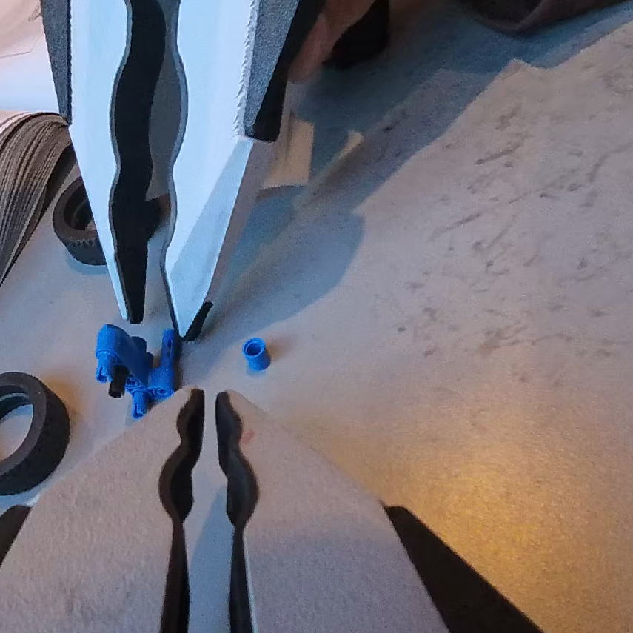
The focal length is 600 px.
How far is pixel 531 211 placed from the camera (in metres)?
0.210

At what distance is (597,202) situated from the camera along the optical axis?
207mm

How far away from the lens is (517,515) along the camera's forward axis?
0.500ft

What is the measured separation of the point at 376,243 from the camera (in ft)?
0.708

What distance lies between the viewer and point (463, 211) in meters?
0.216

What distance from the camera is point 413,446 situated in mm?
169
